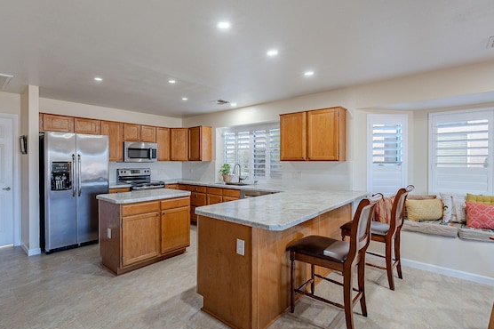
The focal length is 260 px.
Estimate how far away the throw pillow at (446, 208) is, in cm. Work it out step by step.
Edges: (446, 193), (448, 222)
True span ≈ 38.4 cm
Apparent span = √((448 - 446)² + (222 - 193)²) = 29 px
Distance = focal length × true span / apparent span = 260 × 38.4 / 29 = 344.3 cm
